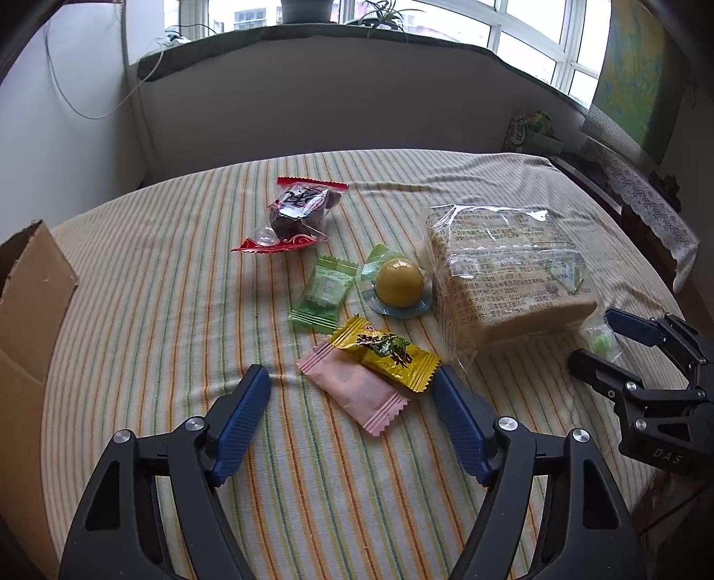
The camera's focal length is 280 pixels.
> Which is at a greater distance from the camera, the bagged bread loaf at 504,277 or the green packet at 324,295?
green packet
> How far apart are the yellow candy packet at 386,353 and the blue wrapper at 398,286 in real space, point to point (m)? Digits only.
0.037
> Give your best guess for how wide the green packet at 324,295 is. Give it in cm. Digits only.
2.2
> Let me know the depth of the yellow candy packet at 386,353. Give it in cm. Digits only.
11.5
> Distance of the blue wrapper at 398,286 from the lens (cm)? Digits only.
13.5
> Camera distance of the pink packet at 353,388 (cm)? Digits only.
11.0
